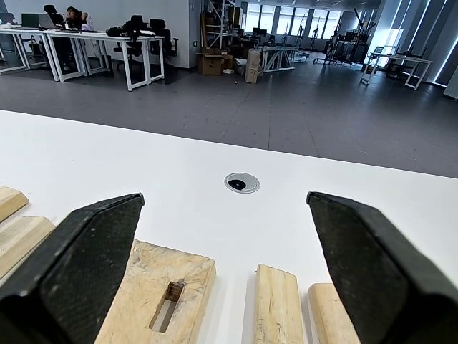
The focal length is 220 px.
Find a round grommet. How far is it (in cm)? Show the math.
Location: (242, 183)
Opposite edges: (225, 183), (259, 183)
Size in pixels = 259 - 225 = 34 px
Real size ~ 5.8 cm
Depth = focal length * real size / size in pixels = 220 * 5.8 / 34 = 37.5 cm
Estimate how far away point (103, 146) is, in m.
0.424
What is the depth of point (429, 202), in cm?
35.6
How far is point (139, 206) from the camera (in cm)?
9.5
